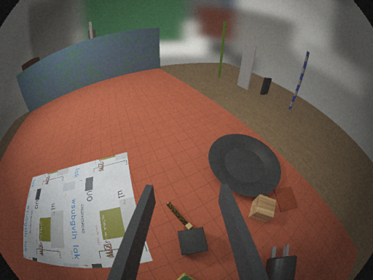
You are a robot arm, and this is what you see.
<question>Am I right that the plug @ (x=277, y=260) is closer to the camera than the plate @ (x=244, y=164), or not? Answer yes or no.</question>
<answer>Yes</answer>
<question>please estimate depth for the bolt @ (x=180, y=216)</question>
<answer>0.168 metres</answer>
<question>Camera distance of the cube @ (x=192, y=240)?</question>
<answer>0.126 metres</answer>
<question>Depth order question: does pixel (x=216, y=220) come after pixel (x=210, y=158) going away from the camera? Answer yes or no.</question>
<answer>No</answer>
<question>Can you tell me which is farther away, pixel (x=294, y=158) or the tile @ (x=286, y=199)?</question>
<answer>Pixel (x=294, y=158)</answer>
